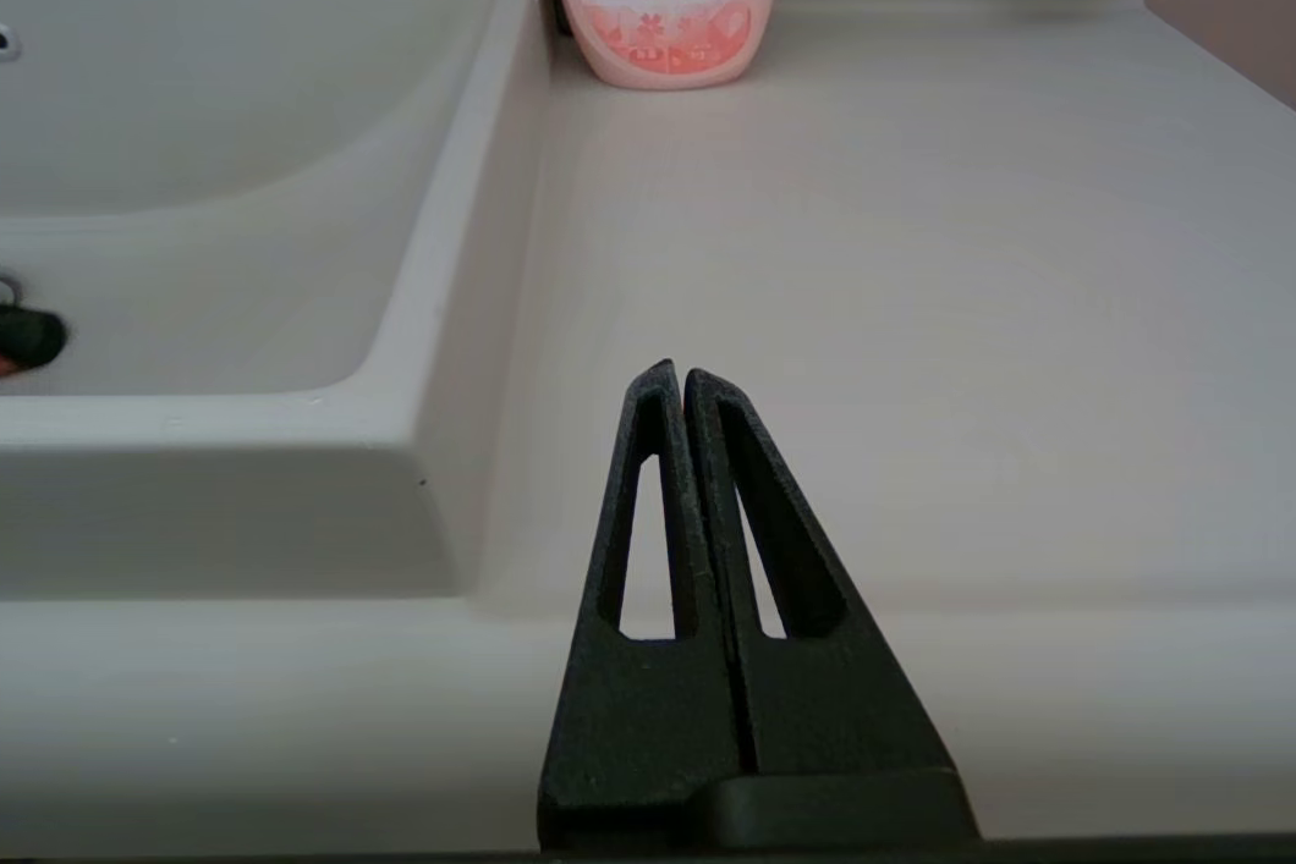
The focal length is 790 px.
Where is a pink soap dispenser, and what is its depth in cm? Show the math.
Location: (668, 37)
Edge pixels: (575, 37), (761, 37)
Span in the image = 761 - 575 = 186 px
True span ≈ 9.2 cm
Depth = focal length · true span / span in the image = 790 · 9.2 / 186 = 39.1 cm
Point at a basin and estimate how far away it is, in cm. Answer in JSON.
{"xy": [232, 163], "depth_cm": 41.9}
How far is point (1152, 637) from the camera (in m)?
0.186
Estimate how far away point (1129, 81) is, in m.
0.397
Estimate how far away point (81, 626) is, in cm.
18.9
